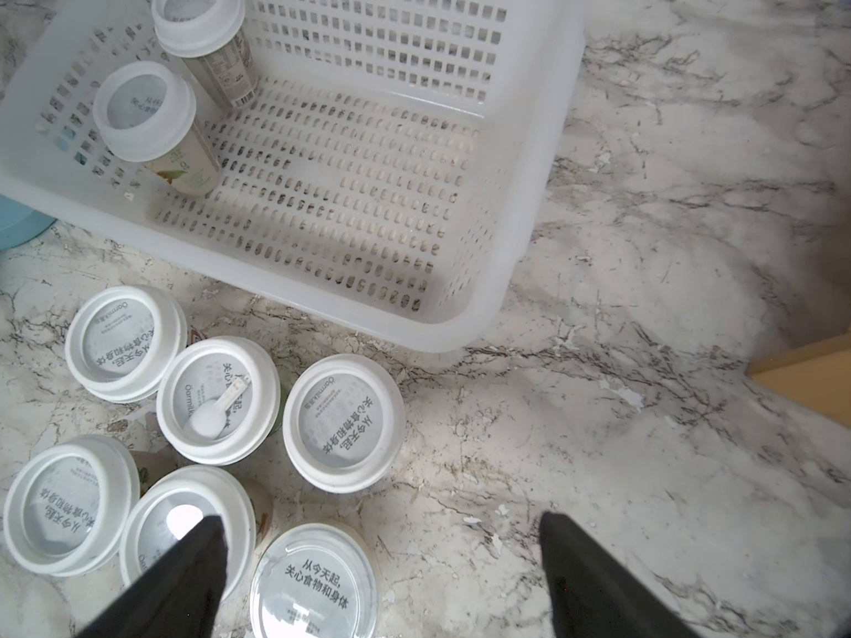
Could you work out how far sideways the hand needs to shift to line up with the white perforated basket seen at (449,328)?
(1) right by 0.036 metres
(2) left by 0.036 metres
1
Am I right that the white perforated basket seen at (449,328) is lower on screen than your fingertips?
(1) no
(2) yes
1
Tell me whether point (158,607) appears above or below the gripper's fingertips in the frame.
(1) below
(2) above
1
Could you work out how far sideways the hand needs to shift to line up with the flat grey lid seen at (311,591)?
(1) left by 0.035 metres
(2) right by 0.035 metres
1
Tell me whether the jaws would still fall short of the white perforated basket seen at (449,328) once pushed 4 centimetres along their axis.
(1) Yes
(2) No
1
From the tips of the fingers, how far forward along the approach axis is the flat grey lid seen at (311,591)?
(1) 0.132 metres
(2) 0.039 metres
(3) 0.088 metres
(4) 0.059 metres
4
